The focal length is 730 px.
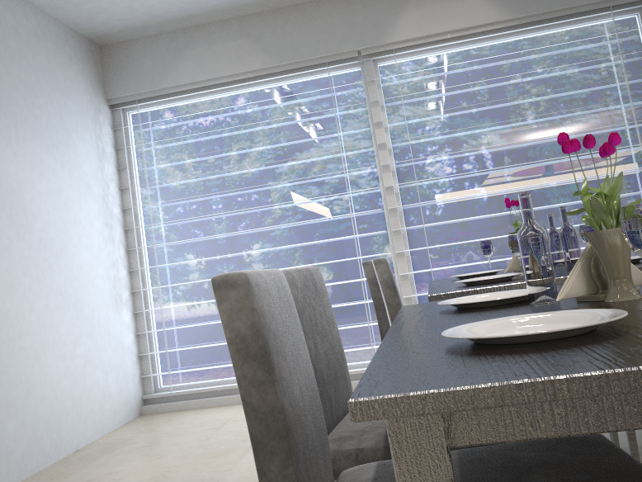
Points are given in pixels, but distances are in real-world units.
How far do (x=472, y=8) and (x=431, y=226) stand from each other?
55.1 inches

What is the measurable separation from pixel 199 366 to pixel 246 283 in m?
4.26

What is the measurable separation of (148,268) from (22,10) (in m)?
1.89

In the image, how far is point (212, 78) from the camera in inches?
189

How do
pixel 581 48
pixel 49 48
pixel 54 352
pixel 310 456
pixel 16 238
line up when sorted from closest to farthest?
1. pixel 310 456
2. pixel 16 238
3. pixel 54 352
4. pixel 49 48
5. pixel 581 48

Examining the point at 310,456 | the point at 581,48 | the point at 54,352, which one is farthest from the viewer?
the point at 581,48

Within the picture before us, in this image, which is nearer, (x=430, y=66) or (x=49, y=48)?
(x=49, y=48)

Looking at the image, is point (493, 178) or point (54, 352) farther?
point (493, 178)

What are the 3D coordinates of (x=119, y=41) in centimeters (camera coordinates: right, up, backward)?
(-139, 137, -487)

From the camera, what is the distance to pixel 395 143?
15.6 ft

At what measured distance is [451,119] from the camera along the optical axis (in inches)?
185

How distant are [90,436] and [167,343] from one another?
91cm

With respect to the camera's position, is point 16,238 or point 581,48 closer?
point 16,238

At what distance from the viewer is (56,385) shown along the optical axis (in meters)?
3.80

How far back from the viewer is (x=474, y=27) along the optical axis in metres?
4.57

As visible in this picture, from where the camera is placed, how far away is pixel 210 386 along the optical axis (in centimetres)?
484

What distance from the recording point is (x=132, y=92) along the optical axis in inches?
191

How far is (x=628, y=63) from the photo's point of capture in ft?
14.9

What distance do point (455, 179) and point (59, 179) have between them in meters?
2.44

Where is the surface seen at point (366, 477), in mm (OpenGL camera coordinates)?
(62, -325, -1052)

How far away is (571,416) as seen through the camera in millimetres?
661

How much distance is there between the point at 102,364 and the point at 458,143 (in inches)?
102

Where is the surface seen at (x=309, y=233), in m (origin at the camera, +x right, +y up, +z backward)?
(-0.08, 0.05, -4.83)
